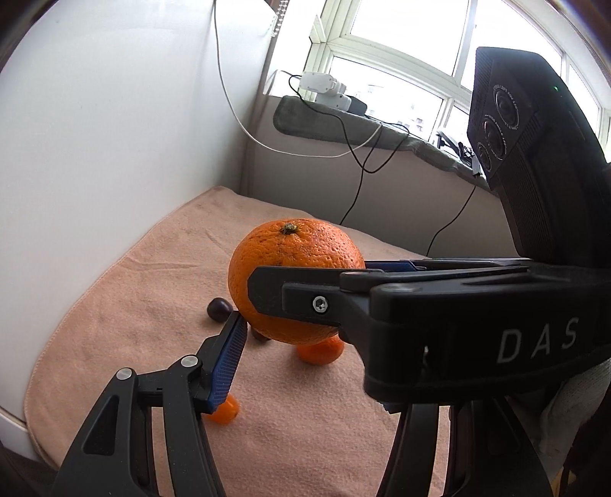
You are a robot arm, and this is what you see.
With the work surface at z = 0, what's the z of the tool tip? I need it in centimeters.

About 8.2 cm.

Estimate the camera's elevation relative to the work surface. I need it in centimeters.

About 18.5 cm.

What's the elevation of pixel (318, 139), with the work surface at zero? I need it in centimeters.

About 11.3 cm.

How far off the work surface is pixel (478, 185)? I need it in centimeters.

About 16.6 cm.

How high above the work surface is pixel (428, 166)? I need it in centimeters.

About 14.7 cm.

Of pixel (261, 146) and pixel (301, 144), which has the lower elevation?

Pixel (261, 146).

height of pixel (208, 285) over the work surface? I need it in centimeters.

About 0.0 cm.

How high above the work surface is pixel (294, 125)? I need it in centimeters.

About 13.0 cm.

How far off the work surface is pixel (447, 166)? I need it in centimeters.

About 16.8 cm.

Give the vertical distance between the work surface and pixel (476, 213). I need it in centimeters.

About 9.7 cm.

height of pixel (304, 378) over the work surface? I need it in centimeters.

About 0.0 cm.

